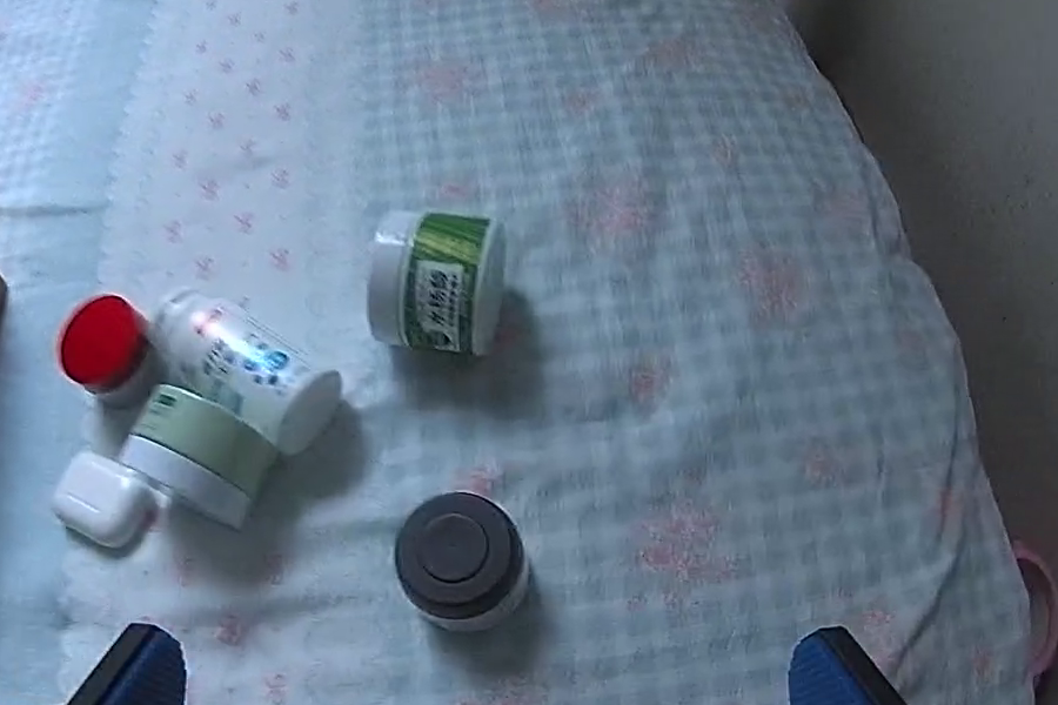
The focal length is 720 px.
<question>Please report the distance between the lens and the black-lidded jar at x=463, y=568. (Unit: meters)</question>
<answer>0.288 meters.</answer>
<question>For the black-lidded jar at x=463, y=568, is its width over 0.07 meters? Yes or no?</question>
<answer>No.</answer>
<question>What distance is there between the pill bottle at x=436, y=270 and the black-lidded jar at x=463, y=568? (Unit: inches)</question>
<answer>5.2 inches.</answer>
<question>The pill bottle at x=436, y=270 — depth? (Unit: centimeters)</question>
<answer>31.8 centimeters.</answer>
